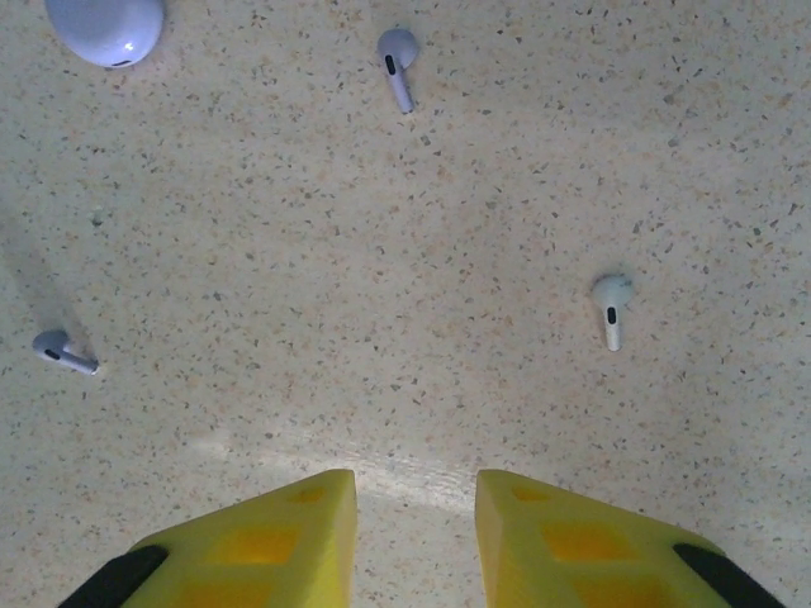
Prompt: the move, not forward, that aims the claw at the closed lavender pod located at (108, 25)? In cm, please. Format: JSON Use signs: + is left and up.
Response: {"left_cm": 13.0, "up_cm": 8.8}

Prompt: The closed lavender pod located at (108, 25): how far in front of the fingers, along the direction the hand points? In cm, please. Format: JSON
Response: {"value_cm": 17.2}

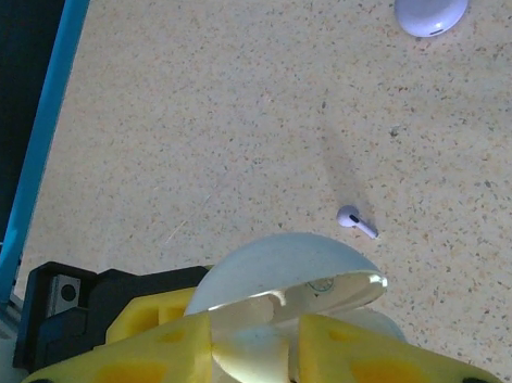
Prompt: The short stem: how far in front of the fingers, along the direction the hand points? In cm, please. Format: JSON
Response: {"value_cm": 19.2}

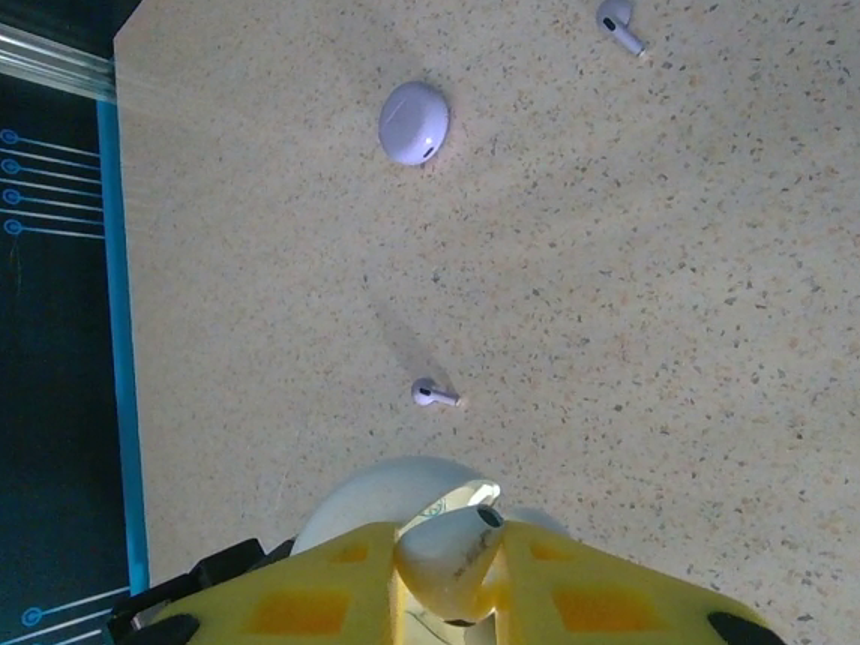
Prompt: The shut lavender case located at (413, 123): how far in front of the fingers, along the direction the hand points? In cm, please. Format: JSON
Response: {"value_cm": 30.2}

